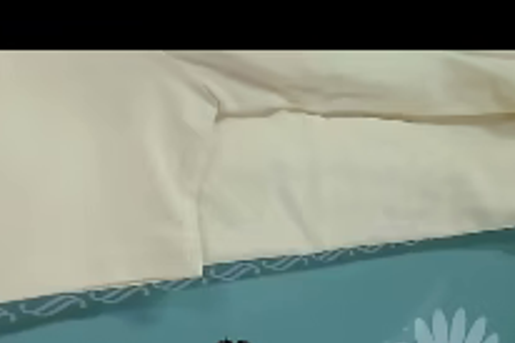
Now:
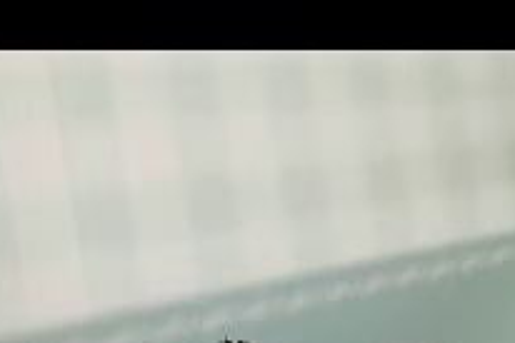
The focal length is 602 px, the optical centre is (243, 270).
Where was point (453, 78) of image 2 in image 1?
out of view
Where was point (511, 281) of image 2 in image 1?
out of view
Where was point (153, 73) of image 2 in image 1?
out of view
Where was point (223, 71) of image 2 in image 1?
out of view
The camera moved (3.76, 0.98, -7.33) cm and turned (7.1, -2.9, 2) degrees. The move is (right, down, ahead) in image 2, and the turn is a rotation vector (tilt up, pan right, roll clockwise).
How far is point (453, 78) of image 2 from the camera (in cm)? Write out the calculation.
In image 1: out of view, so can't triangulate
Depth by eye: about 53.7 cm
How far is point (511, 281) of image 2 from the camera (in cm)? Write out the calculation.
In image 1: out of view, so can't triangulate
Depth by eye: about 54.4 cm
